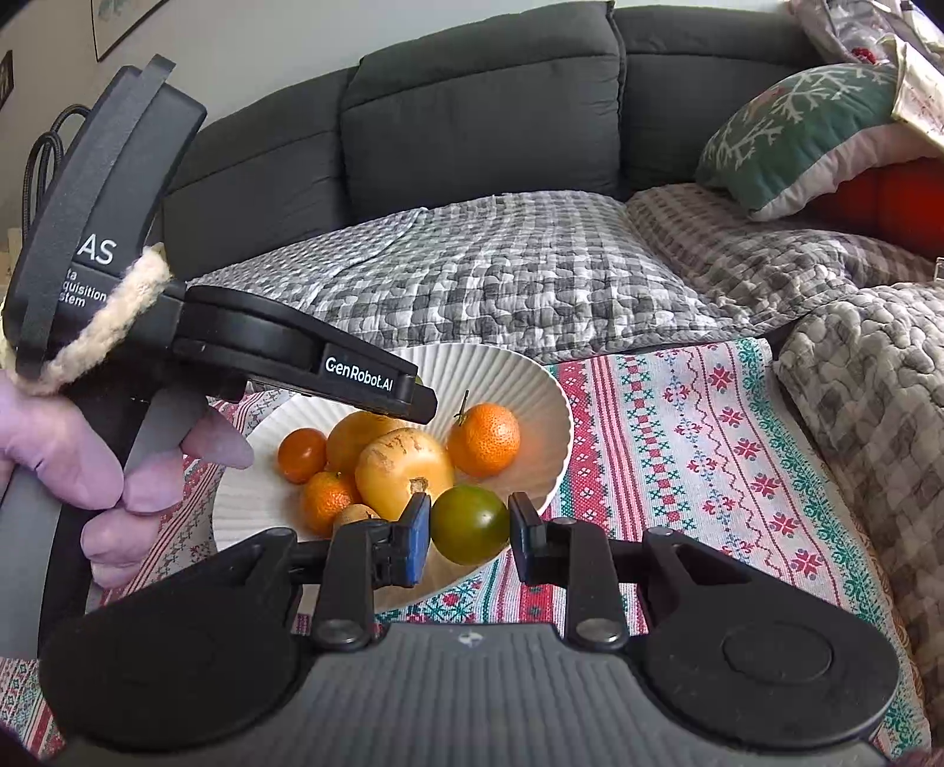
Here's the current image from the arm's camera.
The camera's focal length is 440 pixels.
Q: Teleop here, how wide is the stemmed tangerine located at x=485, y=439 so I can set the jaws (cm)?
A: Maybe 4.1 cm.
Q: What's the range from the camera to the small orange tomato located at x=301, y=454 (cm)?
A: I'd say 25.0 cm.
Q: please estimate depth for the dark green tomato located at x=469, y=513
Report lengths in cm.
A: About 13.5 cm from the camera.
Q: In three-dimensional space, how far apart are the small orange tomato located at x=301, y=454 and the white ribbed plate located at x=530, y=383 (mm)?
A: Close to 144 mm.
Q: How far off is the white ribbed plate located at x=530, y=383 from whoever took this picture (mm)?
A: 260 mm from the camera.
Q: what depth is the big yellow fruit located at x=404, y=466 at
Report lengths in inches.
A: Roughly 8.3 in.
